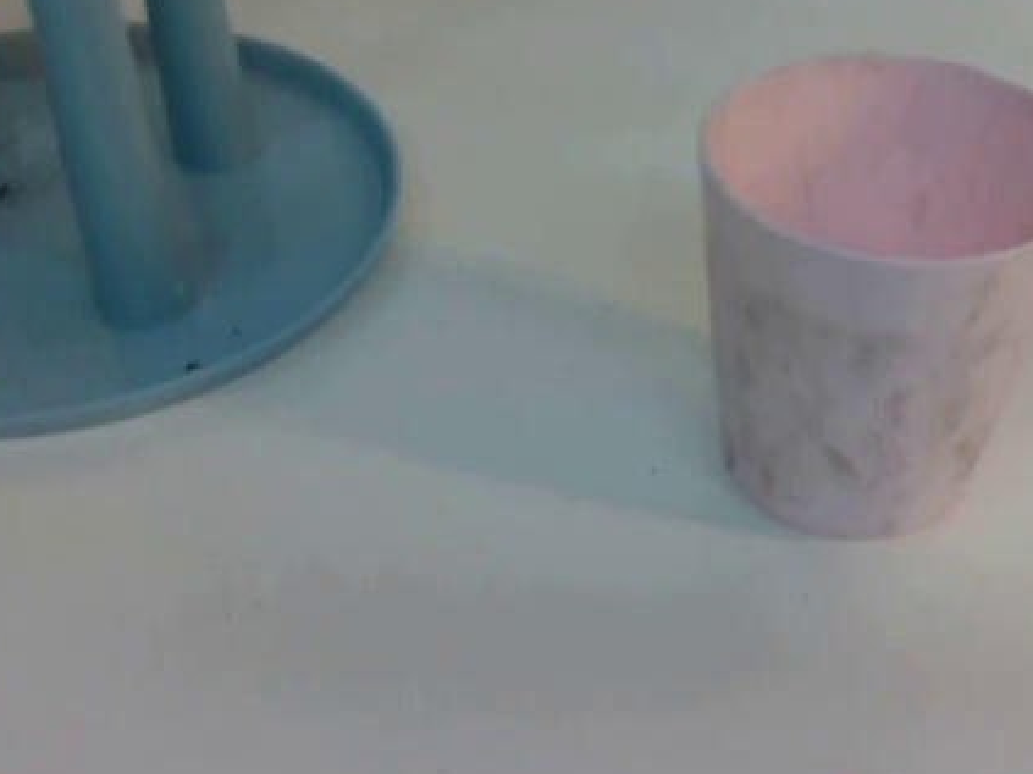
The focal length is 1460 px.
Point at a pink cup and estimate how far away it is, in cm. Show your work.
Position in the image: (897, 196)
Endpoints: (891, 57), (913, 528)
Size in pixels = √((913 − 891)² + (528 − 57)²) = 472 px
Real size ≈ 10.6 cm
Distance = focal length × real size / size in pixels = 1460 × 10.6 / 472 = 32.8 cm
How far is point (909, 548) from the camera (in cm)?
33.9
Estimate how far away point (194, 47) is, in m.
0.436
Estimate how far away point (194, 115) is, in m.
0.446
